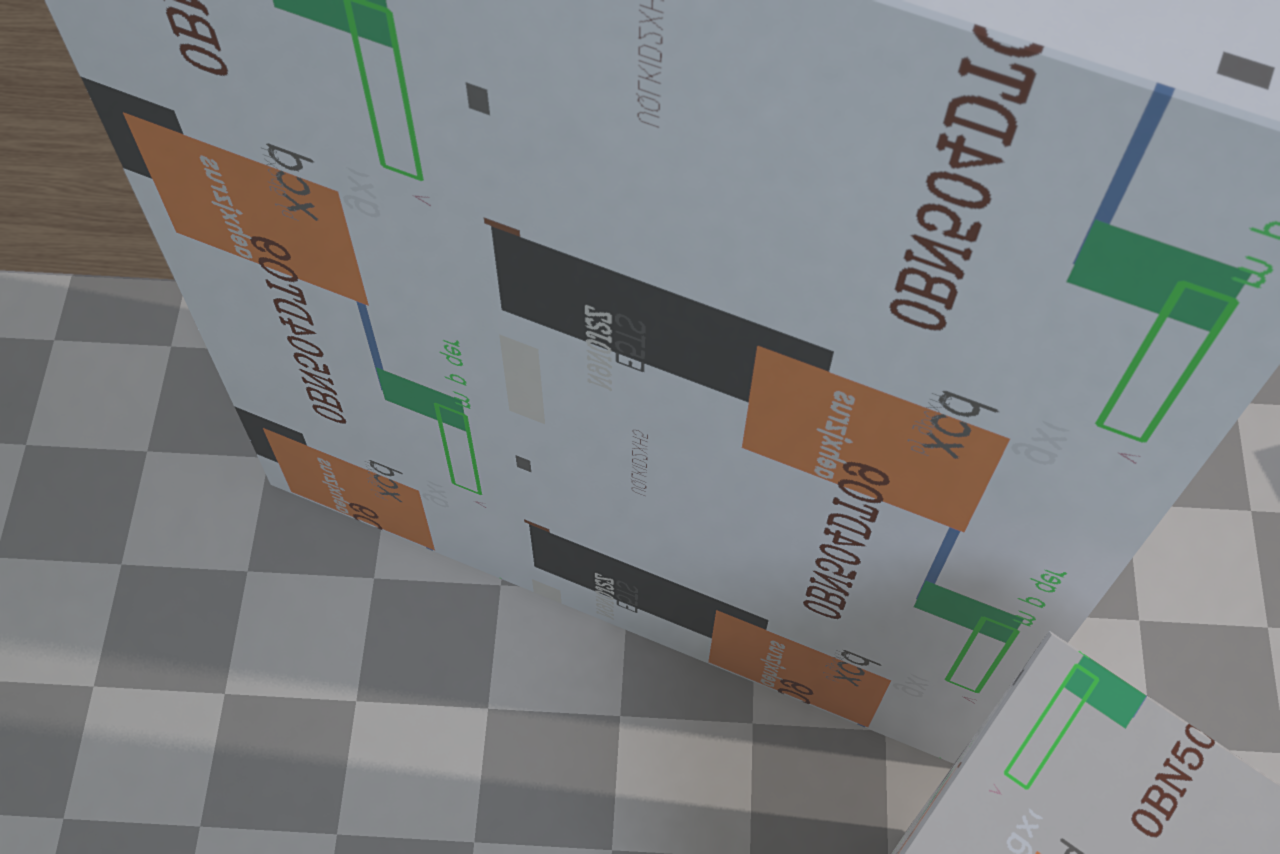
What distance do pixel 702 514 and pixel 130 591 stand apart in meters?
0.194

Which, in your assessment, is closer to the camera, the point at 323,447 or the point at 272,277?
the point at 272,277

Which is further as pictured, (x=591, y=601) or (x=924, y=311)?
(x=591, y=601)

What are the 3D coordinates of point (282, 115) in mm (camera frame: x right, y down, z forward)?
(-67, -58, 287)

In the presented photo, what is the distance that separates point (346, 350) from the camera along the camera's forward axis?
0.365 meters

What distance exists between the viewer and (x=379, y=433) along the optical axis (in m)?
0.401

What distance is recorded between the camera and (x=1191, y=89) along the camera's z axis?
0.195 m

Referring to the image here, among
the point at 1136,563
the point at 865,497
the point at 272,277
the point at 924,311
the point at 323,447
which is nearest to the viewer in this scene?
the point at 924,311

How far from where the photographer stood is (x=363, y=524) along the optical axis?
1.535 ft

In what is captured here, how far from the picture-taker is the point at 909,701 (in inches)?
16.07

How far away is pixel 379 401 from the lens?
0.383 meters

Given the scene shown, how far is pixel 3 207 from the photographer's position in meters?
1.401

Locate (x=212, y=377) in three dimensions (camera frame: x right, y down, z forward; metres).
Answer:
(-0.137, -0.016, 0.491)

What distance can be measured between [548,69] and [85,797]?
0.926ft

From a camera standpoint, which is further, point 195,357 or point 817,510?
point 195,357

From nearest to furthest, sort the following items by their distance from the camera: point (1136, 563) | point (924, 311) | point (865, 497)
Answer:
point (924, 311) → point (865, 497) → point (1136, 563)

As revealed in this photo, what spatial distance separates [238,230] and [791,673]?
0.637ft

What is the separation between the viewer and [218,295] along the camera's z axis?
1.209 ft

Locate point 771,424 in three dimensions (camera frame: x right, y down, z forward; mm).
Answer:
(27, -1, 311)

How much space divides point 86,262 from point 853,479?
1.198 meters

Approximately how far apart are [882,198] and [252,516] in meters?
0.287

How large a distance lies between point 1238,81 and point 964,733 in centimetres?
25.0

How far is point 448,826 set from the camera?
426 mm
